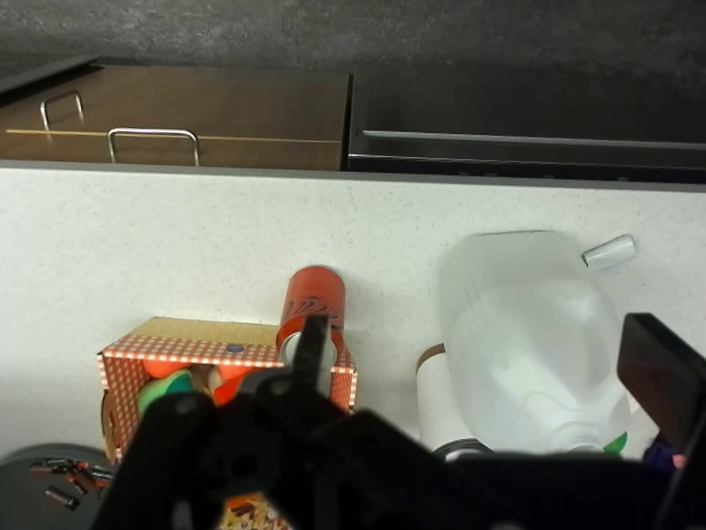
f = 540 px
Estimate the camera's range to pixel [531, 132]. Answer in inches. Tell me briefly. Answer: Relative to the camera, pixel [531, 132] sits at a depth of 28.0in.
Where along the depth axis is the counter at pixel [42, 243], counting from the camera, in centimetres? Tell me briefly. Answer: The z-distance from the camera to the counter at pixel [42, 243] is 61.6cm.
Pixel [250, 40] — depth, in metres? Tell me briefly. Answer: Seen from the camera, pixel [250, 40] lies at a depth of 1.351m.
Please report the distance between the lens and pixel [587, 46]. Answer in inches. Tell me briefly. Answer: Looking through the camera, pixel [587, 46] is about 52.3in away.
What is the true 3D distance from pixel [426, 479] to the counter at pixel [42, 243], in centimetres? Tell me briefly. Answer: The 3D distance between pixel [426, 479] and the counter at pixel [42, 243] comes to 64.6cm.
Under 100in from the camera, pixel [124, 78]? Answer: yes
